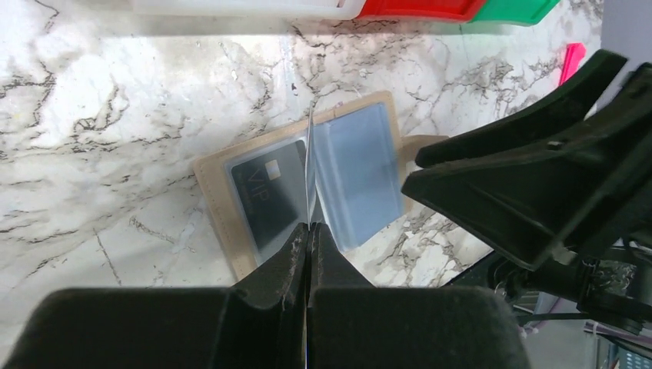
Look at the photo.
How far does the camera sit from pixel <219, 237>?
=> Depth: 0.195 meters.
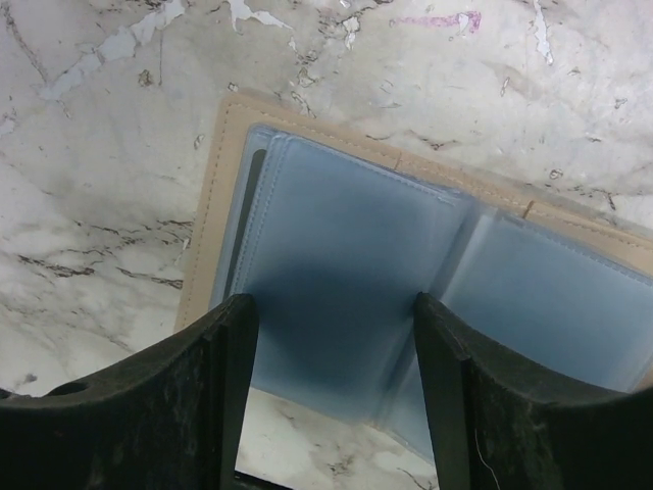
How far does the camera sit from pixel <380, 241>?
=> Depth: 0.145 meters.
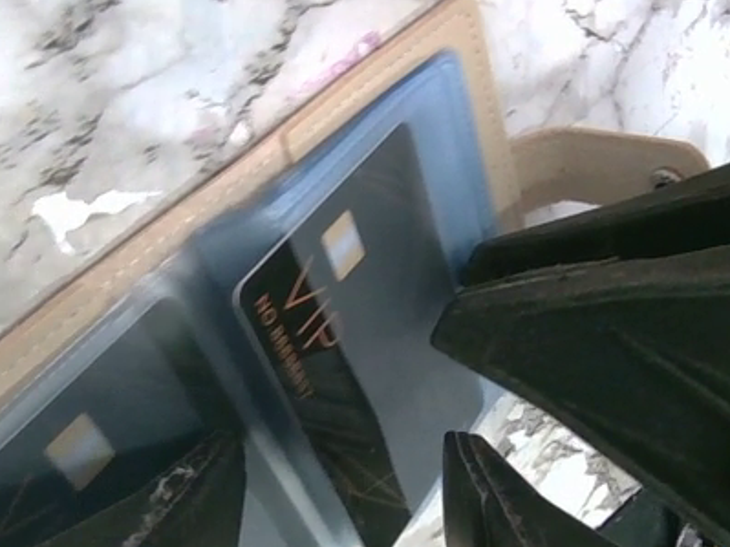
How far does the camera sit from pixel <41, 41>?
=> Depth: 0.114 meters.
